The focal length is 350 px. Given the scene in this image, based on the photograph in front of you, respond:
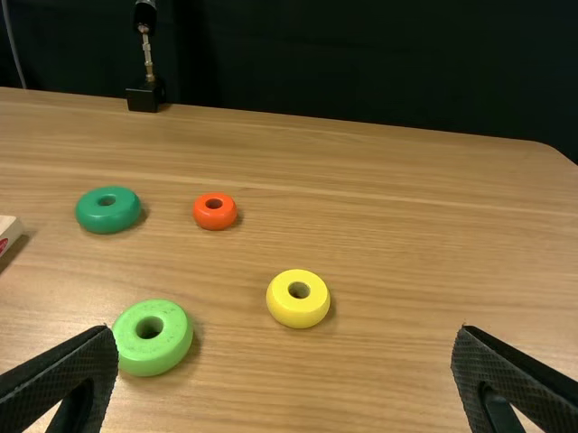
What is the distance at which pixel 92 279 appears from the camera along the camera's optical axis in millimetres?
284

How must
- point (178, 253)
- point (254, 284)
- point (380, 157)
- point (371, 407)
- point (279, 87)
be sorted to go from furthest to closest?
1. point (279, 87)
2. point (380, 157)
3. point (178, 253)
4. point (254, 284)
5. point (371, 407)

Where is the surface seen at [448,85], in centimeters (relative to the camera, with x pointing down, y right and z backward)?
(-24.6, 30.4, -64.1)

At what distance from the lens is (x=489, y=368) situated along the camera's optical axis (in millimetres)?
78

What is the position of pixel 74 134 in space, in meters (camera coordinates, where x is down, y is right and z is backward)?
(-0.115, -0.286, -0.477)

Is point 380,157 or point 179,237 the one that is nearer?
point 179,237

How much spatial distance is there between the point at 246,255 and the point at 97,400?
235 mm

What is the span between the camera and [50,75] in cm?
67.9

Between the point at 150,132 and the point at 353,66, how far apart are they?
0.38 m

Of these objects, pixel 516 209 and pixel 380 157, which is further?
pixel 380 157

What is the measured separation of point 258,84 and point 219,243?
0.44m

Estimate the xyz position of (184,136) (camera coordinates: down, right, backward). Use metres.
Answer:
(-0.116, -0.140, -0.498)

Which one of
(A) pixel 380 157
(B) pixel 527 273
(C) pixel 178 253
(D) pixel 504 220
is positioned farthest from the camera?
(A) pixel 380 157

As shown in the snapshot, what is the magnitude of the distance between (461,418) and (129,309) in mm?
230

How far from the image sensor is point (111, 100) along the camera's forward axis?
1.909ft

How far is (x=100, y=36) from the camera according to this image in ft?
2.07

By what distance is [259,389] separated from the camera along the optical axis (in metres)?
0.23

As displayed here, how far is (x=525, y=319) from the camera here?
11.44 inches

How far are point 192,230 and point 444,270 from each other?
24.3cm

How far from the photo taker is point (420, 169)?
1.594 ft

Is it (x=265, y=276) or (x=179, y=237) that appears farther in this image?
(x=179, y=237)

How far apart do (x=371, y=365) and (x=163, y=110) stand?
496 millimetres

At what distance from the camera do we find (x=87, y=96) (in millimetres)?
586
